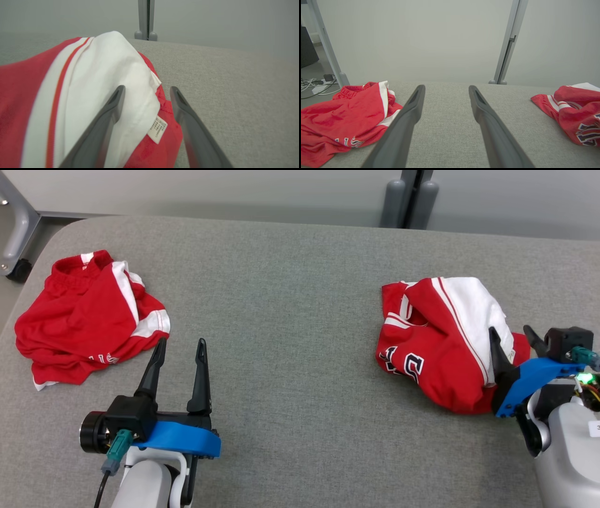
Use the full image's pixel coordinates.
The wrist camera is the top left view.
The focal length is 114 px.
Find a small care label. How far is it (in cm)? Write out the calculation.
Location: (157, 129)
Edge pixels: (152, 139), (163, 119)
Span in pixels = sqrt((163 - 152)^2 + (139 - 119)^2) = 23 px
Actual span: about 2.4 cm
Depth = focal length * actual span / span in pixels = 114 * 2.4 / 23 = 11.9 cm
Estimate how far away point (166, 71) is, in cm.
19.3
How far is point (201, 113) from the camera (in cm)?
14.3
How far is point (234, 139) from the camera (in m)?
0.125
